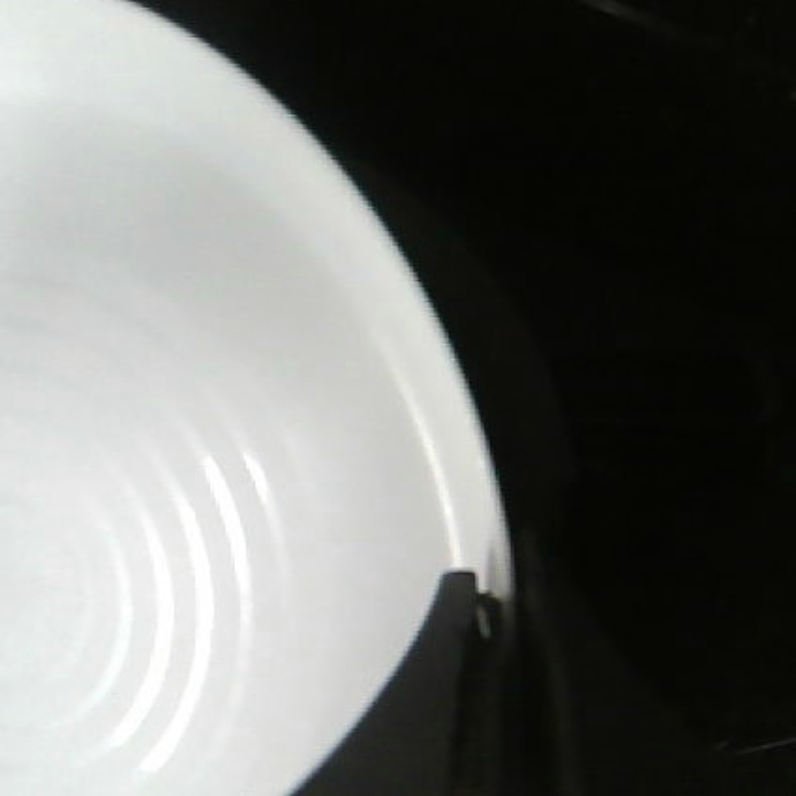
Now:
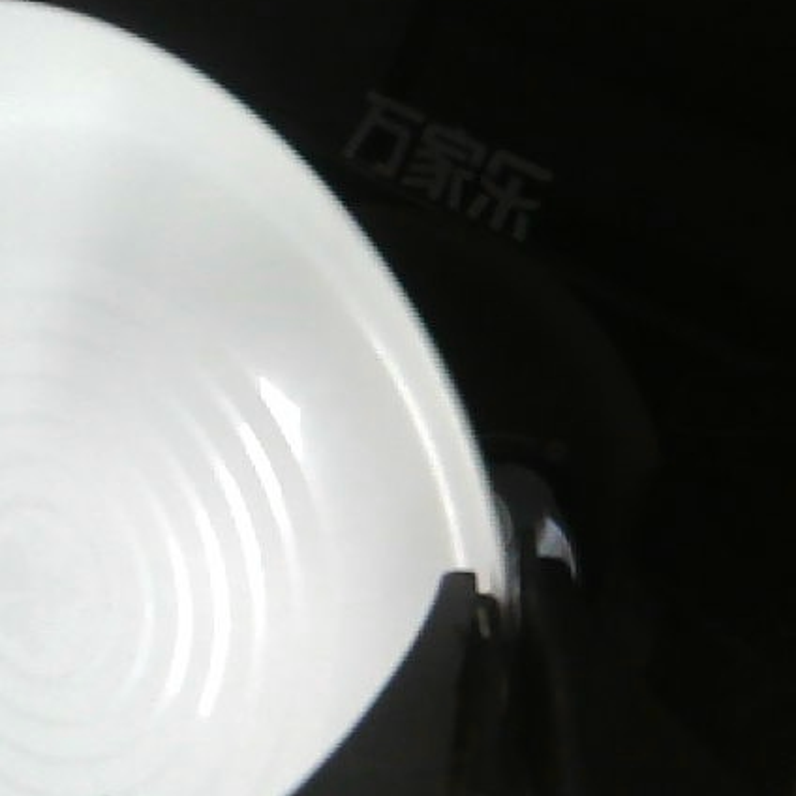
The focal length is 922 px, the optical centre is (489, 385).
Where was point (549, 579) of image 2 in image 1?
on the gripper
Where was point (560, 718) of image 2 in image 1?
on the gripper
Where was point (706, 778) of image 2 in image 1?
on the gripper
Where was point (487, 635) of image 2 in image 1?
on the gripper
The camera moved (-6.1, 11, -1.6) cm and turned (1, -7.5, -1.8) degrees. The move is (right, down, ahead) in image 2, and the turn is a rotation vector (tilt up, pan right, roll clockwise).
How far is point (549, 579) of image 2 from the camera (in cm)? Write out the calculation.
Match in image 1: it moves with the camera, so can't triangulate
Depth by eye: about 10.8 cm
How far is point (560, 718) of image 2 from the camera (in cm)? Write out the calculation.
Match in image 1: it moves with the camera, so can't triangulate
Depth by eye: about 7.9 cm
